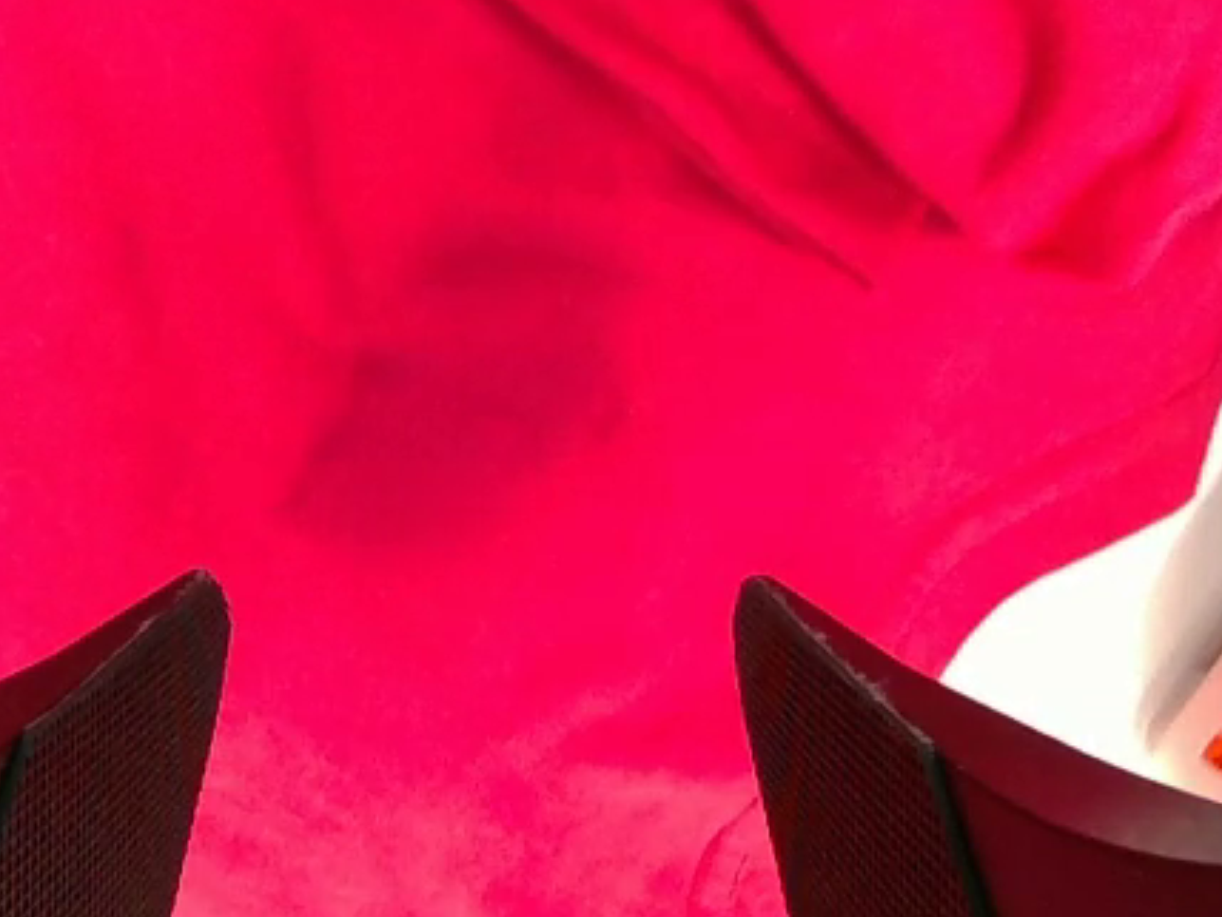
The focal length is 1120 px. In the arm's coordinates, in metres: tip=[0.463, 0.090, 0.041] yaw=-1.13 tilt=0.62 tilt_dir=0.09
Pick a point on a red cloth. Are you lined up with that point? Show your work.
Red cloth: at (485, 217)
Going straight down, the gripper lands at: (443, 540)
Error right in the picture: about 0.006 m
Error up in the picture: about 0.048 m
Picture right, in the arm's axes = (cos(yaw), sin(yaw)) = (cos(-1.13), sin(-1.13)) = (0.427, -0.904)
Picture up, in the arm's axes = (-sin(yaw), cos(yaw)) = (0.904, 0.427)
Move = error right * picture right + error up * picture up = 0.006 * (0.427, -0.904) + 0.048 * (0.904, 0.427) = (0.046, 0.015) m
Target = tip + move = (0.463, 0.090) + (0.046, 0.015) = (0.509, 0.105) m
Distance to move = sqrt(0.046^2 + 0.015^2) = 0.048 m
Lined up (within 0.02 m)? 0.048 >= 0.02, so no
